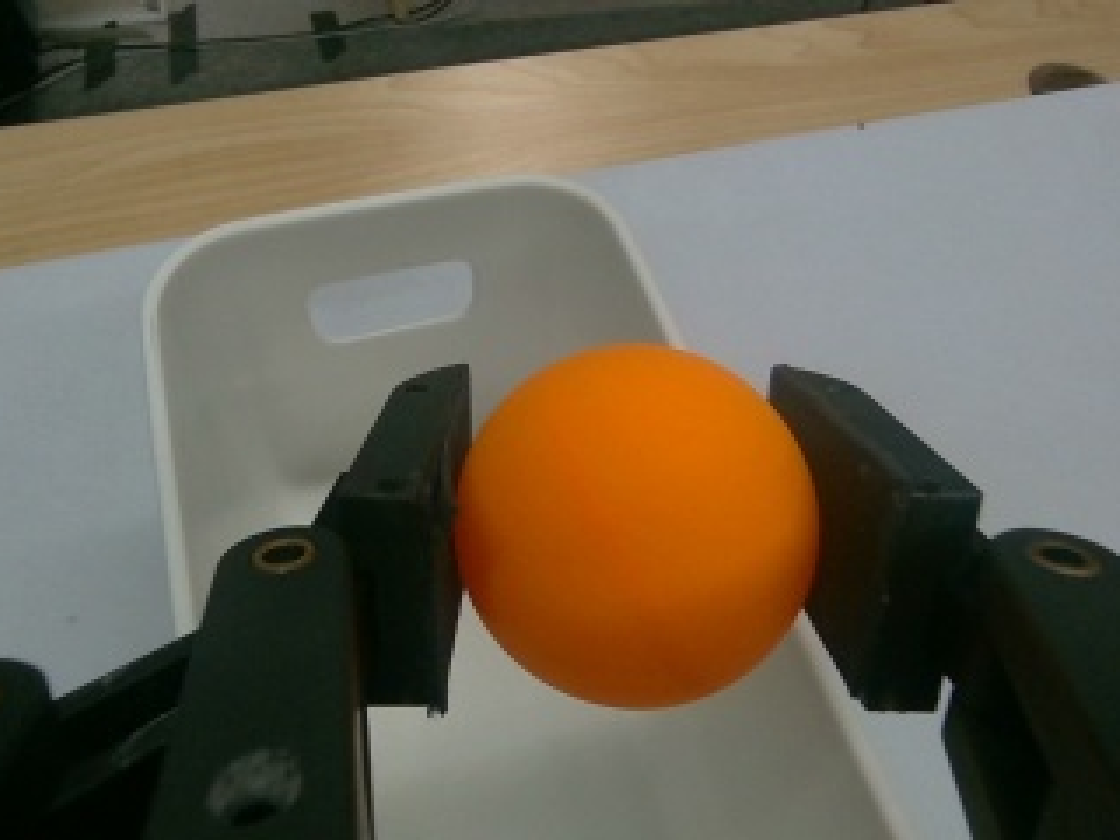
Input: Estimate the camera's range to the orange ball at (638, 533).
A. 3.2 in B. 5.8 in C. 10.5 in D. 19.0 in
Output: A
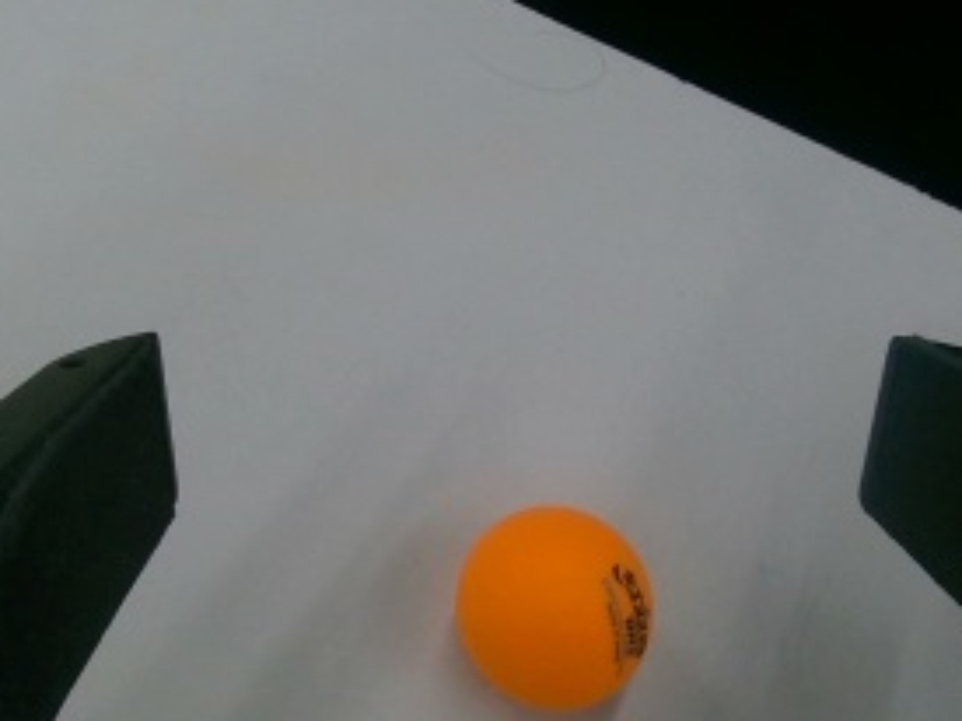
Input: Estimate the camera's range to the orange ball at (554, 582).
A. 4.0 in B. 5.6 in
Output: B
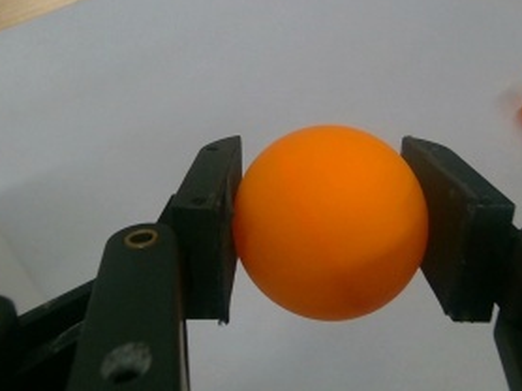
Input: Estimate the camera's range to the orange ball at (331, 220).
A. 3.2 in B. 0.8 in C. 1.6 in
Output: A
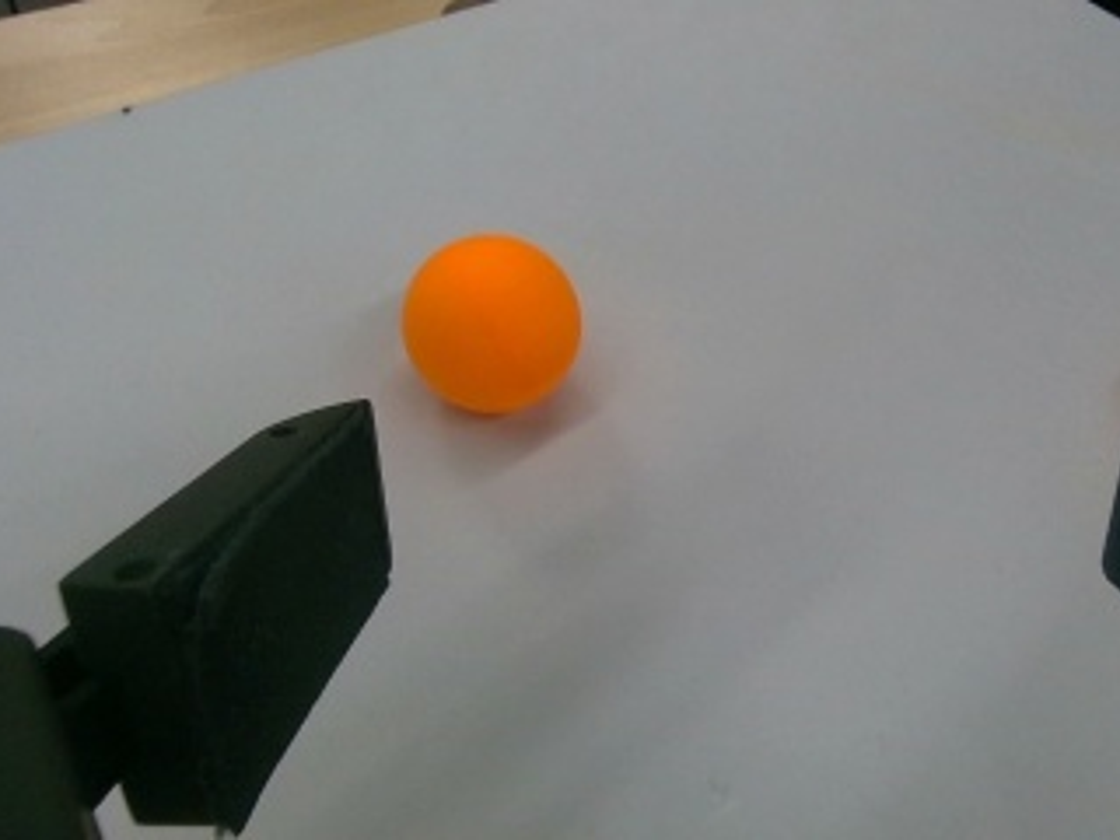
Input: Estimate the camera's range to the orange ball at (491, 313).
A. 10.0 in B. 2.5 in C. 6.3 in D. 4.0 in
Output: C
